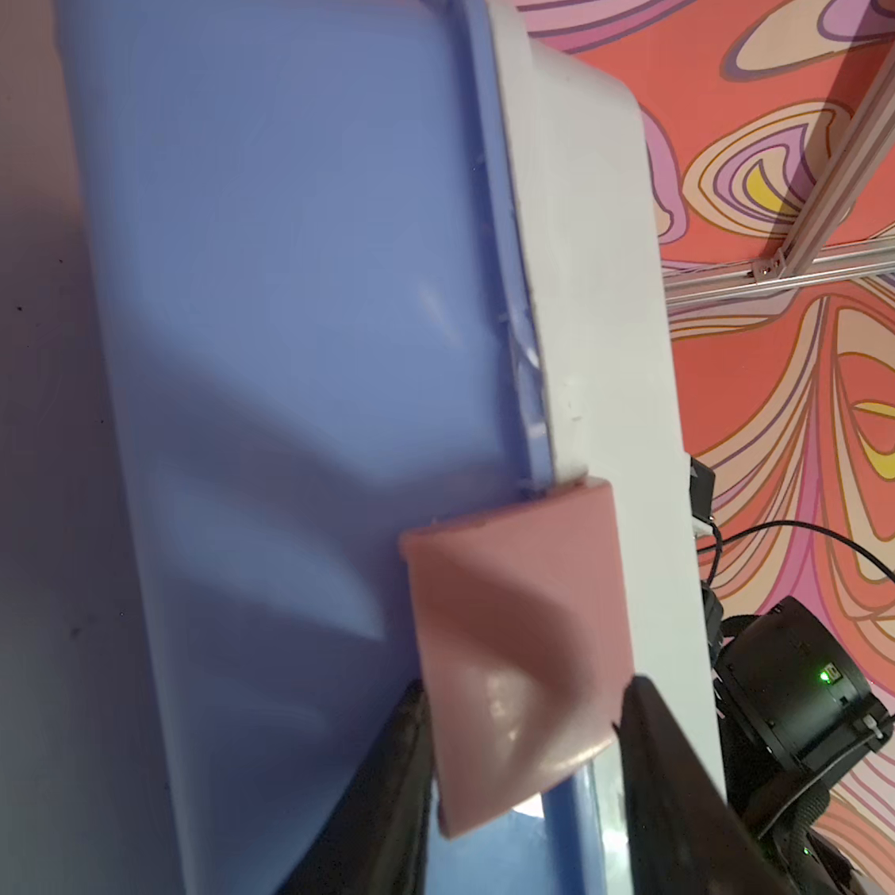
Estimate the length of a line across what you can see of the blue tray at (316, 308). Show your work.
Real size ≈ 6.9 cm
Edge pixels: (118, 425), (537, 362)
Size in pixels = √((537 − 118)² + (425 − 362)²) = 424 px
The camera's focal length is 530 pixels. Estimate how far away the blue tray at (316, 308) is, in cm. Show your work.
Distance = focal length × real size / size in pixels = 530 × 6.9 / 424 = 8.6 cm
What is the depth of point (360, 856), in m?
0.062
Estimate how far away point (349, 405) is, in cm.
9.2
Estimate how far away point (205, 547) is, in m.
0.082
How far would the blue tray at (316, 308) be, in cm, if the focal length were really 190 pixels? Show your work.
Distance = focal length × real size / size in pixels = 190 × 6.9 / 424 = 3.1 cm
